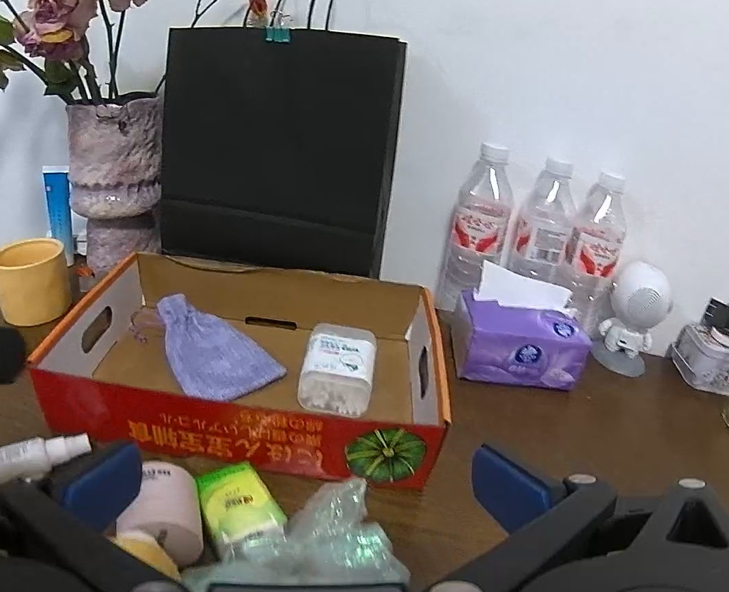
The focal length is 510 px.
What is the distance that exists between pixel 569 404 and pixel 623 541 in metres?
0.478

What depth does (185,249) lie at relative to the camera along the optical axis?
57.6cm

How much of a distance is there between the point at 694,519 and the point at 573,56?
0.579m

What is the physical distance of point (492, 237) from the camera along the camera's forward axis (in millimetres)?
572

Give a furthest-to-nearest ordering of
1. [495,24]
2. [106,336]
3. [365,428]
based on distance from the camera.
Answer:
1. [495,24]
2. [106,336]
3. [365,428]

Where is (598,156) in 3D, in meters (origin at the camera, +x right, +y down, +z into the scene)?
(0.289, -0.173, 0.562)

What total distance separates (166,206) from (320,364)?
0.913 feet

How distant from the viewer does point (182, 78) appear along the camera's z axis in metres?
0.494

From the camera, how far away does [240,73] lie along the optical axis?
484 mm

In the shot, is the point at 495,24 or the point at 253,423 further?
the point at 495,24

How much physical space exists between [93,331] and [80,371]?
4.5 centimetres

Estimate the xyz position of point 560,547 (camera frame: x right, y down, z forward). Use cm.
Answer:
(3.1, 3.7, 6.6)

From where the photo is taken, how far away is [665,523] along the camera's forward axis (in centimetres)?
6.9

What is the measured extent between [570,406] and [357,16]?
0.505m

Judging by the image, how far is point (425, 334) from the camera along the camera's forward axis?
498 mm

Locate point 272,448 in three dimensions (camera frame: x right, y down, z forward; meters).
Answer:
(-0.067, 0.113, 0.362)

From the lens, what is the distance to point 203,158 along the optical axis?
527 millimetres

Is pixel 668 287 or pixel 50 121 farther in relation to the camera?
pixel 50 121

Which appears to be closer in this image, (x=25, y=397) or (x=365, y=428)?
(x=365, y=428)

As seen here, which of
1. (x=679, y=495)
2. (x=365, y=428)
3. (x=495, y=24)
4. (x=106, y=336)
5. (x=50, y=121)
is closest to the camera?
(x=679, y=495)

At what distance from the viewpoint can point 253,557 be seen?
0.859ft

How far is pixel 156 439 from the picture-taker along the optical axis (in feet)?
1.196

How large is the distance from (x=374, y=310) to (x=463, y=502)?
0.247 meters
